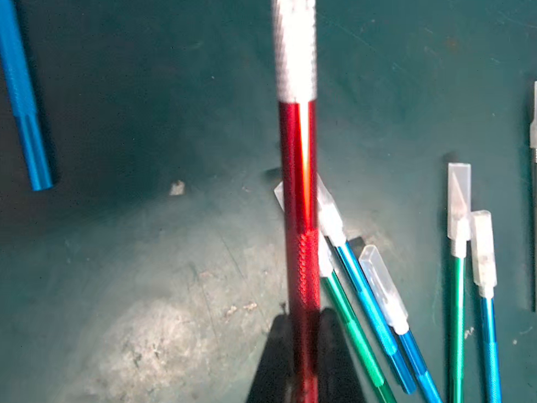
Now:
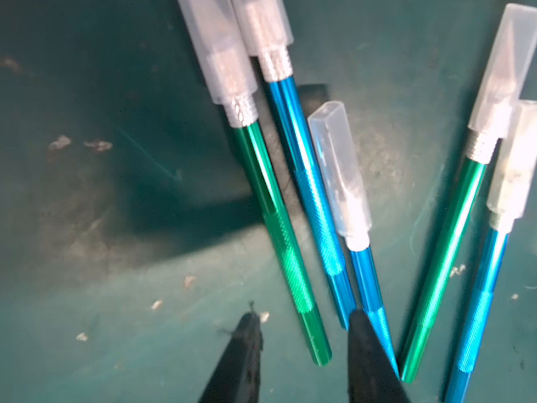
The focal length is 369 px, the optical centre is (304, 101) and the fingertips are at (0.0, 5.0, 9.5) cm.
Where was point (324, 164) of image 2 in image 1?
[373, 284]
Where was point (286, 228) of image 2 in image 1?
[358, 331]
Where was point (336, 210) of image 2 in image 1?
[384, 310]
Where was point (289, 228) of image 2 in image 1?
[360, 329]
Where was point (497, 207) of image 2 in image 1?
[481, 282]
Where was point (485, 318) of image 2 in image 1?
[497, 363]
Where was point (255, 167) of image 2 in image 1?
[334, 297]
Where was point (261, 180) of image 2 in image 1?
[339, 305]
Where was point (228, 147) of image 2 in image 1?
[321, 289]
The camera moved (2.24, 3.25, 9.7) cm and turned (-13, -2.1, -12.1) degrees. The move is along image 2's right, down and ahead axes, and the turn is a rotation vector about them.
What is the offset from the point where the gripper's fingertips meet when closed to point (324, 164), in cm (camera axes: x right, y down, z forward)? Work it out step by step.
Match in image 1: (373, 284)
Lens distortion: small, but non-square pixels can throw off triangulation
Estimated depth ≈ 11.0 cm
Right of the camera = (x - centre x) · depth / focal length = (324 - 304) · 11.0 / 369 = 0.6 cm
Down from the camera = (y - centre y) · depth / focal length = (164 - 101) · 11.0 / 369 = 1.9 cm
Offset = (right, down, depth) - fingertips = (0.6, 1.9, 11.0) - (0.0, 5.0, 9.5) = (0.6, -3.1, 1.5) cm
Would closing now pinch that exact spot? no
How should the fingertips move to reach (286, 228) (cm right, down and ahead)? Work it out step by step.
Match in image 1: (358, 331)
Lens distortion: small, but non-square pixels can throw off triangulation
Estimated depth ≈ 11.3 cm
Right of the camera ≈ -0.5 cm
Down from the camera ≈ 3.6 cm
Offset = (right, down, depth) - fingertips = (-0.5, 3.6, 11.3) - (0.0, 5.0, 9.5) = (-0.5, -1.4, 1.8) cm
Would closing now pinch that exact spot? no
